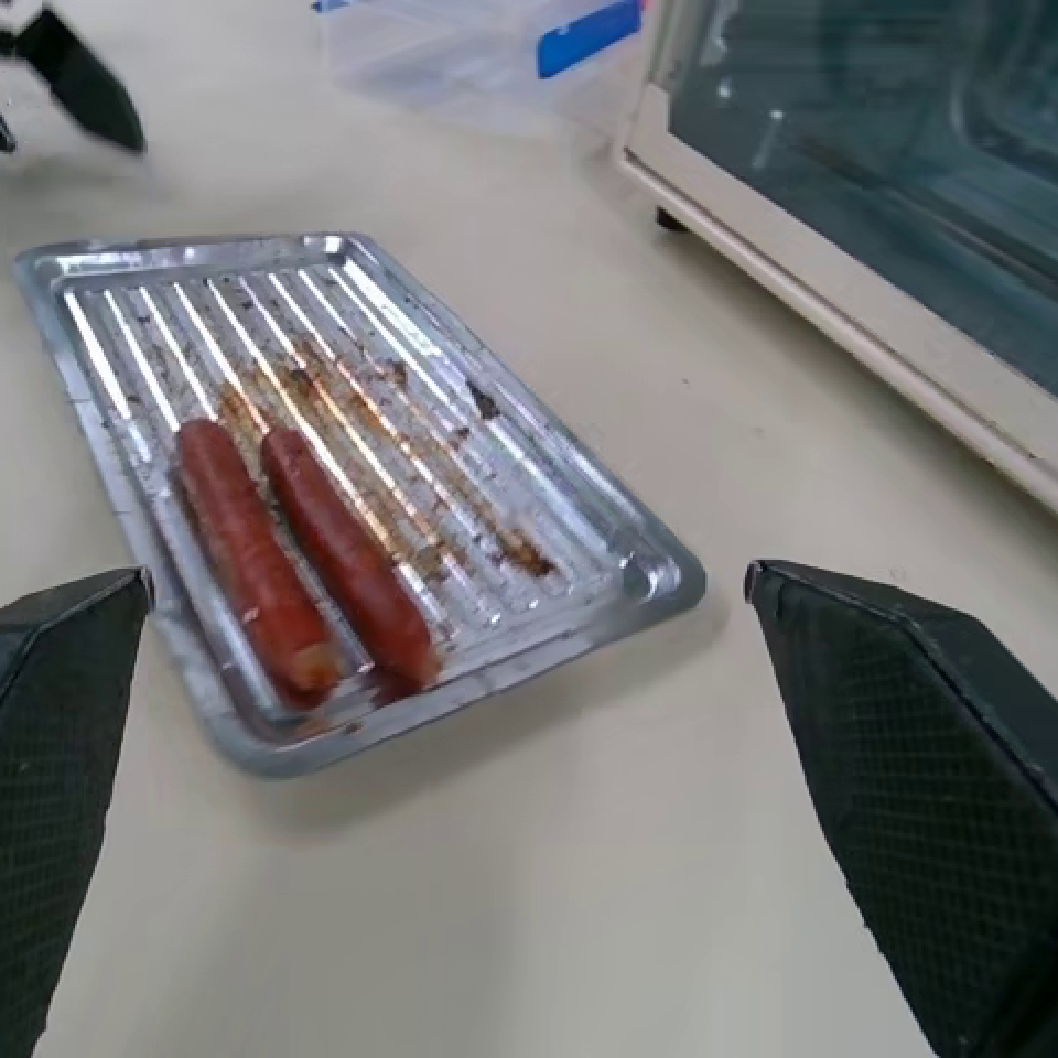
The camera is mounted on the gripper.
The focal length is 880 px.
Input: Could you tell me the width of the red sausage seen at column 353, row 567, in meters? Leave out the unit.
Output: 0.018
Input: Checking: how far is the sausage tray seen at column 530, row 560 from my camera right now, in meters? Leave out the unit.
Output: 0.259
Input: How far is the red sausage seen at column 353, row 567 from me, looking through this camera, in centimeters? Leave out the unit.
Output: 22.7
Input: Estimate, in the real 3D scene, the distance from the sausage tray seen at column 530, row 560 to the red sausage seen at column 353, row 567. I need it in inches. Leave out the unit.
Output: 2.3
